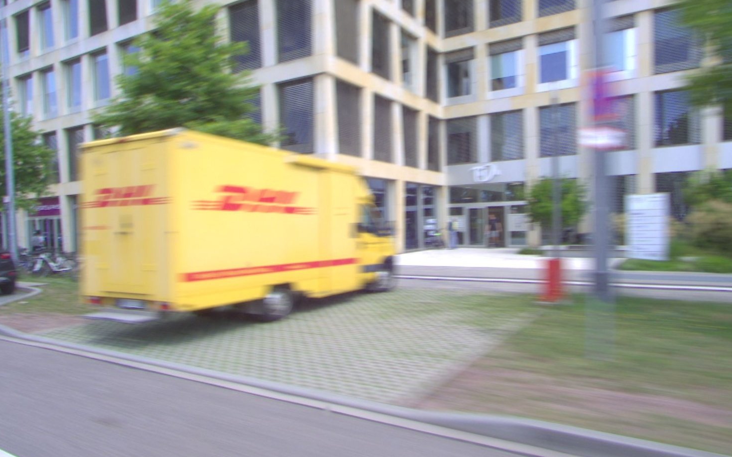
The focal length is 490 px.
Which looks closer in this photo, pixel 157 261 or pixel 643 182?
pixel 157 261

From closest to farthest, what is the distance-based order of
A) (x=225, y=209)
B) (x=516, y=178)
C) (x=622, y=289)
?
(x=225, y=209)
(x=622, y=289)
(x=516, y=178)

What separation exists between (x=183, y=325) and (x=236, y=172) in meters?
2.51

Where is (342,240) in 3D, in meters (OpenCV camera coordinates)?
(-0.46, 0.23, 9.83)

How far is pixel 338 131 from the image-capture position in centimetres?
2048

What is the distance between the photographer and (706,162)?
21212 millimetres

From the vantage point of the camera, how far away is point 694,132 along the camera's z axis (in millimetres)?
21710

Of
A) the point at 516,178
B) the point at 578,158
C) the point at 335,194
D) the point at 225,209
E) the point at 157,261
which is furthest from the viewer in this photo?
the point at 516,178

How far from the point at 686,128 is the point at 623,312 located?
1865cm

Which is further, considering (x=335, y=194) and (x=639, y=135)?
(x=639, y=135)

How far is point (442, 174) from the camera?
28155 millimetres

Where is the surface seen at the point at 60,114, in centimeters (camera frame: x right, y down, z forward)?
(-1792, -647, 3038)

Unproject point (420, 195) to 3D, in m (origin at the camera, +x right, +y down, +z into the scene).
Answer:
(3.00, -1.69, 26.54)

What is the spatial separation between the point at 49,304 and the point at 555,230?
1610cm

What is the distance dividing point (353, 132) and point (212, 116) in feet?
31.2

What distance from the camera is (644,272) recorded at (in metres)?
12.9

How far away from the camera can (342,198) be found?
9.83 meters

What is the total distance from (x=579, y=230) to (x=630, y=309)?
18.0 meters

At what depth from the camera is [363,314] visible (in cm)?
843

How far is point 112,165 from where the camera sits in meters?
7.29

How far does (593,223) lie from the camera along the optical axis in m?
8.66

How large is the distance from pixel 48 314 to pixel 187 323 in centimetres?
322

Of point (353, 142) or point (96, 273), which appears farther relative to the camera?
point (353, 142)
